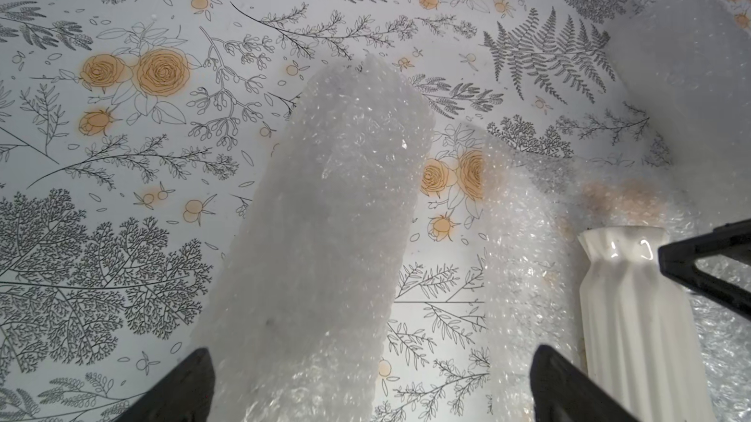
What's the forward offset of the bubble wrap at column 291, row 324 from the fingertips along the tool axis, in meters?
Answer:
0.039 meters along the approach axis.
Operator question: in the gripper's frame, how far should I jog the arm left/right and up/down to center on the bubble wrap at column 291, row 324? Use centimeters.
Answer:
Aligning the claw with the bubble wrap at column 291, row 324 in the gripper frame takes 3.4 centimeters to the left and 3.2 centimeters down.
